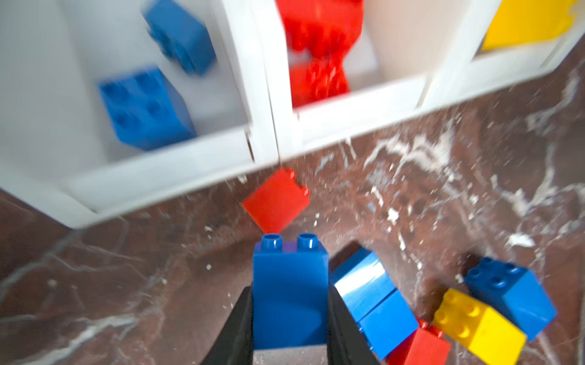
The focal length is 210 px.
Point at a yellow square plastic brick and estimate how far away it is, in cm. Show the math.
Pixel: (468, 320)
Opposite edges: (466, 347), (494, 309)
Size in the image = sqrt((494 - 466)^2 + (347 - 309)^2) = 47 px
Actual size: about 3.3 cm
Distance = focal length * actual size / size in the image = 210 * 3.3 / 47 = 14.7 cm
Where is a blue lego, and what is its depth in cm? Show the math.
Pixel: (291, 265)
Opposite edges: (252, 291), (327, 291)
Size in the image = 327 - 252 = 75 px
Actual size: about 3.1 cm
Distance = focal length * actual size / size in the image = 210 * 3.1 / 75 = 8.7 cm
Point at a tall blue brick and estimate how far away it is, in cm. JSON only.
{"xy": [179, 33], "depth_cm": 12.3}
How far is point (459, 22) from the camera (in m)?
0.112
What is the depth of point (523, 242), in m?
0.192
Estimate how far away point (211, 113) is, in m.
0.155
